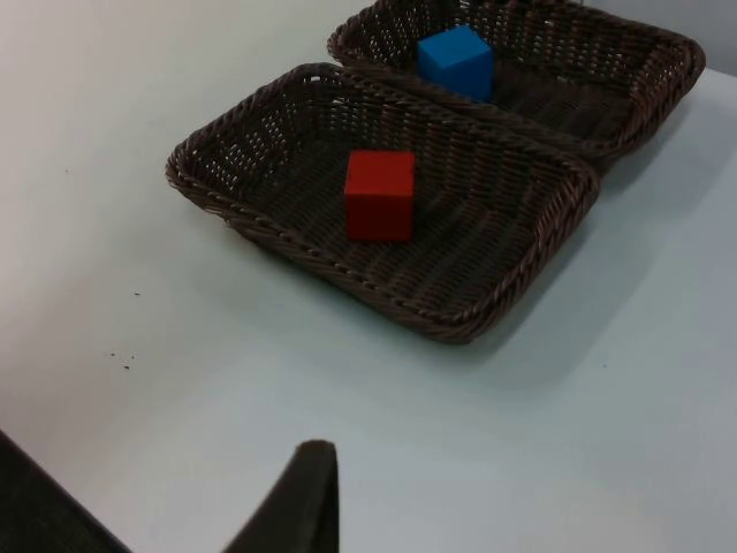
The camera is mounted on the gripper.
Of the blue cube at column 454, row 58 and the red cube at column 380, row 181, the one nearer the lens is the red cube.
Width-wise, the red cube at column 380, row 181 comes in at 4.8 centimeters.
